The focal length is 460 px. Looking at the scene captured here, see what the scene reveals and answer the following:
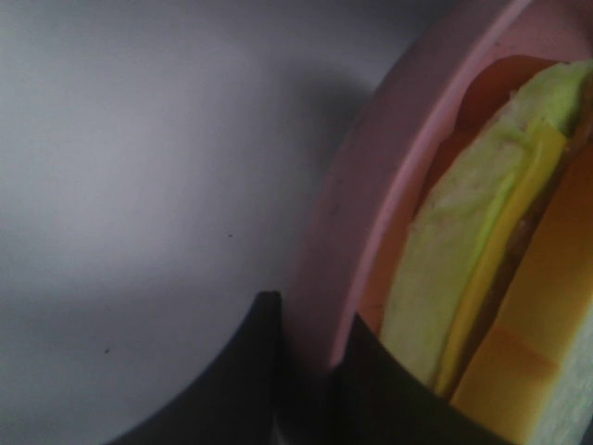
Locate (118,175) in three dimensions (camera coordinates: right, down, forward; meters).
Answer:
(-0.070, -0.011, 0.183)

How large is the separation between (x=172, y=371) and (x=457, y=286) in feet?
0.495

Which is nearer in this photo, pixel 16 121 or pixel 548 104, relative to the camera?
pixel 548 104

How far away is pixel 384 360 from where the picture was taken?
0.083 m

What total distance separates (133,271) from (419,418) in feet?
0.509

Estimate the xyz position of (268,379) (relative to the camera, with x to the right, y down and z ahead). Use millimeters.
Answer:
(-5, 30, 81)

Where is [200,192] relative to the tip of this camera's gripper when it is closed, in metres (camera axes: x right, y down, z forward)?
(-0.043, -0.037, 0.087)

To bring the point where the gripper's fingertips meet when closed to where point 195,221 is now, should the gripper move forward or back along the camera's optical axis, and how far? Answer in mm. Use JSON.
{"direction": "forward", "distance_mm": 88}

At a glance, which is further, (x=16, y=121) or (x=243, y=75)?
(x=243, y=75)

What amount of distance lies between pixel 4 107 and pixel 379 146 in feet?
0.443

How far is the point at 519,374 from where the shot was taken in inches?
4.41

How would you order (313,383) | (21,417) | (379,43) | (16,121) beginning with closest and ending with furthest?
(313,383), (16,121), (21,417), (379,43)

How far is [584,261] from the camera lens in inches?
4.38

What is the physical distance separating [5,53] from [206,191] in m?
0.090

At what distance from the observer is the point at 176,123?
0.194 metres

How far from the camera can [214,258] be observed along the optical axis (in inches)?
8.61

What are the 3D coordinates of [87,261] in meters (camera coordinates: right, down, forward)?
(-0.081, 0.023, 0.182)

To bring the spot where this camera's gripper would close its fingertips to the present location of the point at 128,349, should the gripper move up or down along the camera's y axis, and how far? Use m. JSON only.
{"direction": "down", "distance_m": 0.031}

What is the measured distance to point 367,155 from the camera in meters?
0.084

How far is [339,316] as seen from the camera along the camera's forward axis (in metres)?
0.080

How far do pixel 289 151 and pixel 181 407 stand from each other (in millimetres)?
176

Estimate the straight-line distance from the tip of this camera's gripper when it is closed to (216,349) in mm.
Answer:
124

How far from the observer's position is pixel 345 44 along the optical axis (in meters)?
0.244

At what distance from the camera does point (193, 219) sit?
207mm

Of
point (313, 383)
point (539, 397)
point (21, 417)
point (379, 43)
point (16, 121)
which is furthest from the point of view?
point (379, 43)

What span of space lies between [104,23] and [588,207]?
6.50 inches

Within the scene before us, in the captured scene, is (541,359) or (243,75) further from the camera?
(243,75)
